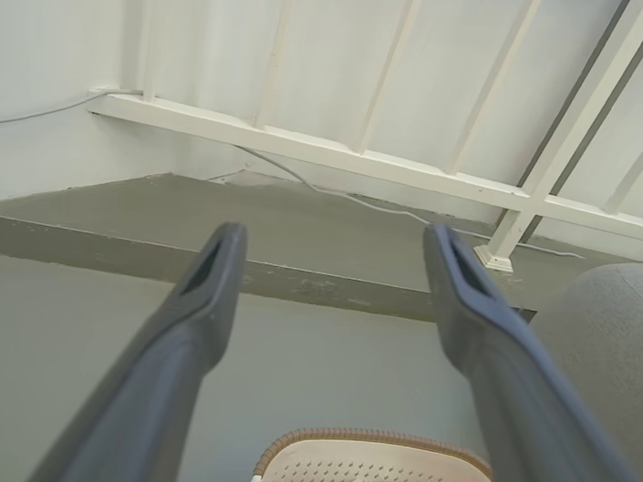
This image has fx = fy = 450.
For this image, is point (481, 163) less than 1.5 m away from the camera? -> Yes
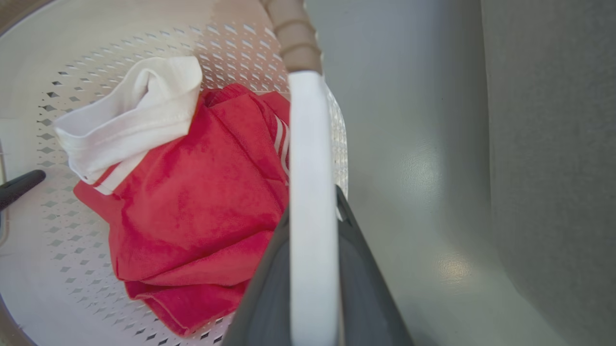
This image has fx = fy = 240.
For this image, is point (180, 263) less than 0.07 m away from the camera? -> No
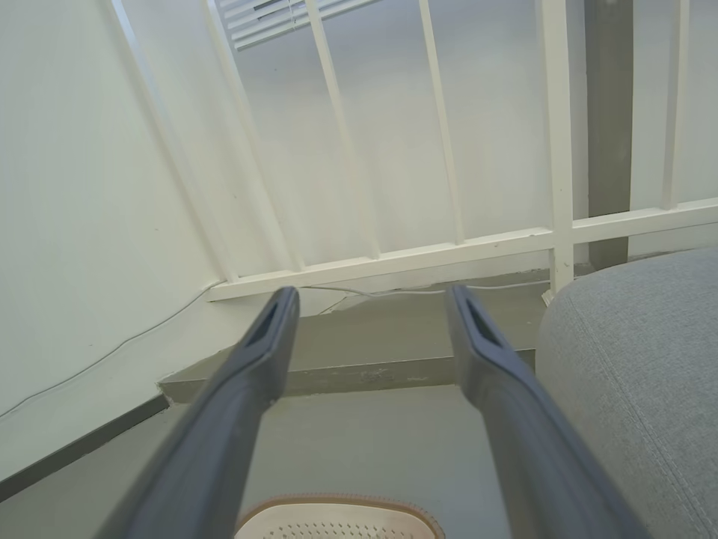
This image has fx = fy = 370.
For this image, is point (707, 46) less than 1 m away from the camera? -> Yes
